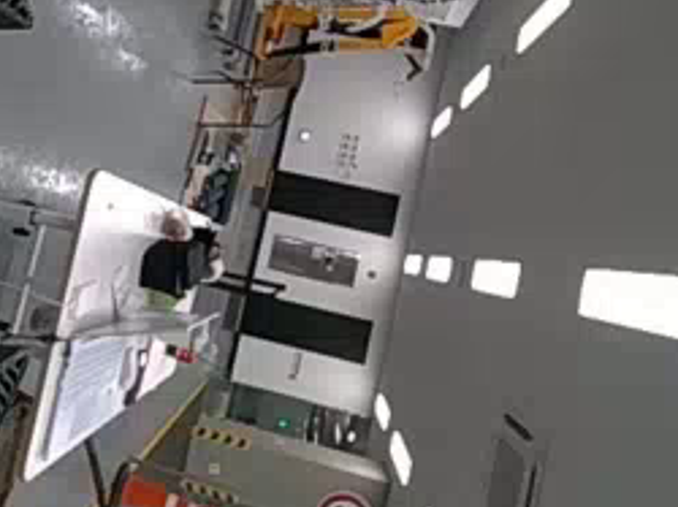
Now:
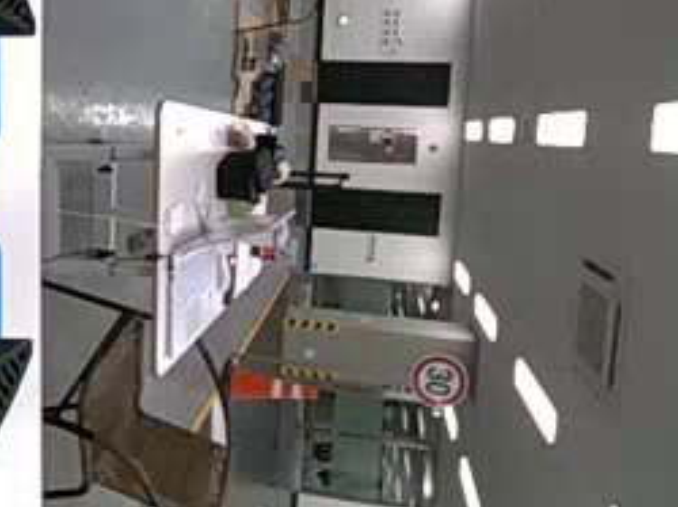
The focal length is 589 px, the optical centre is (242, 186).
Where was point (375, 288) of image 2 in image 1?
[293, 408]
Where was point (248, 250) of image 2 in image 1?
[162, 348]
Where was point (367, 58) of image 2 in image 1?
[322, 176]
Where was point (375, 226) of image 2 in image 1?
[303, 343]
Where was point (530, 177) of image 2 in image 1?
[460, 319]
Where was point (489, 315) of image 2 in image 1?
[404, 457]
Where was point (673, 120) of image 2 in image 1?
[600, 287]
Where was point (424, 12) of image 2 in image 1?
[381, 143]
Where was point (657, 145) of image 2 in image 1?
[584, 308]
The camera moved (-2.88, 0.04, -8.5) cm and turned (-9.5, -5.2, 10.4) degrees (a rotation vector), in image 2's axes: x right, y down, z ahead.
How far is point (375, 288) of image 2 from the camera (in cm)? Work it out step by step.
Same point in image 1: (293, 408)
Lens distortion: small
Corrected for the turn = (293, 408) rotated by (9.5, 5.2, -10.4) degrees = (373, 288)
Disparity in x = 373 - 375 = -2 px, too small to triangulate
Depth by eye ~ 947.5 cm
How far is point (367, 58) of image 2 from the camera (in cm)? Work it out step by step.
Same point in image 1: (322, 176)
Lens distortion: small
Corrected for the turn = (322, 176) rotated by (9.5, 5.2, -10.4) degrees = (367, 57)
Disparity in y = 57 - 58 = -1 px, too small to triangulate
Depth by eye ~ 930.7 cm
